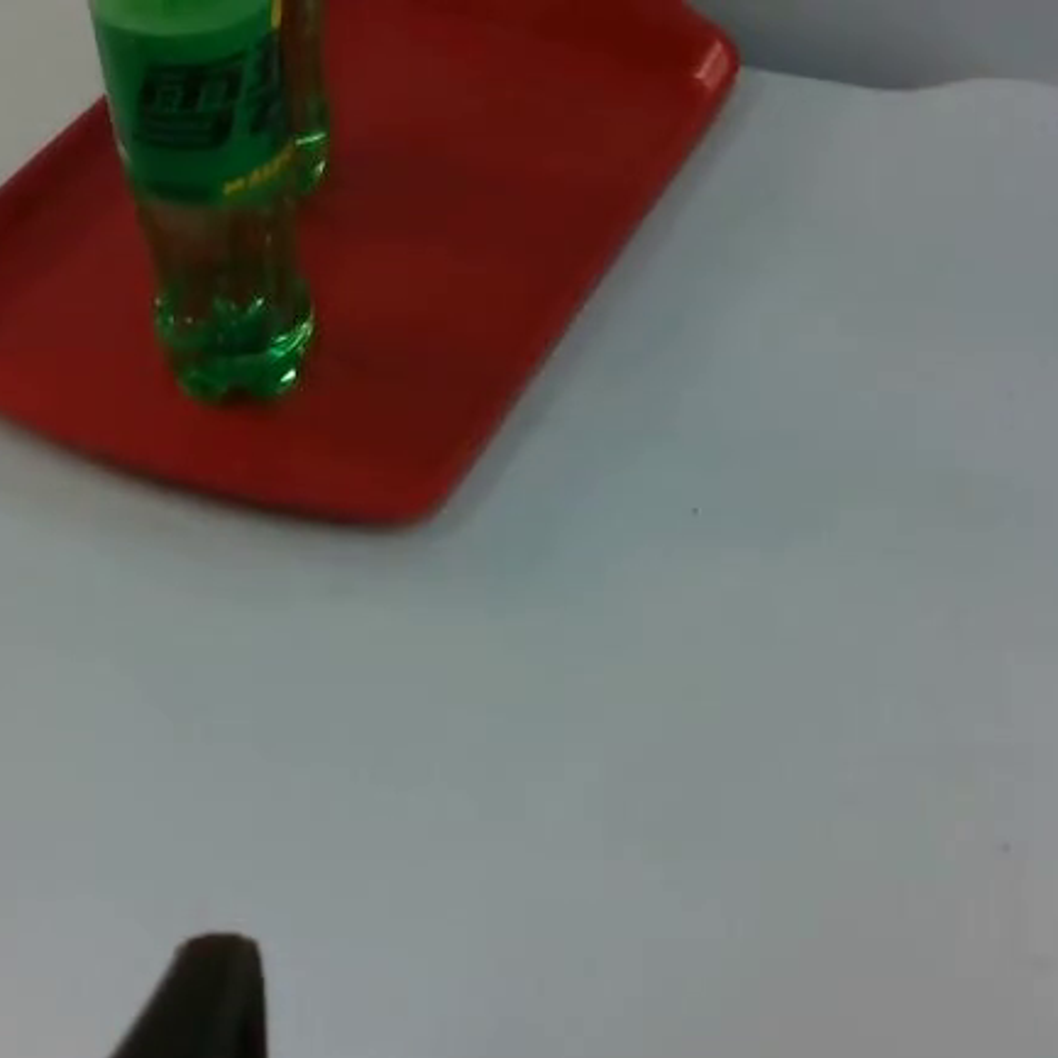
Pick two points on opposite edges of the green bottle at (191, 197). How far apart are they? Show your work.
Physical size ≈ 5.3 cm
Endpoints: (138, 203), (291, 187)
Size in the image = √((291 - 138)² + (203 - 187)²) = 154 px
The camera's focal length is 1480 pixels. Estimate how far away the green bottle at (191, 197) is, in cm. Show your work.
Distance = focal length · physical size / size in the image = 1480 · 5.3 / 154 = 50.9 cm
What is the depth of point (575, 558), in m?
0.517
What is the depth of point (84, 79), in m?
0.736
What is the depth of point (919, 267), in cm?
60.5
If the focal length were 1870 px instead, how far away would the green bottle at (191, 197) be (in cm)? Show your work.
Distance = focal length · physical size / size in the image = 1870 · 5.3 / 154 = 64.4 cm
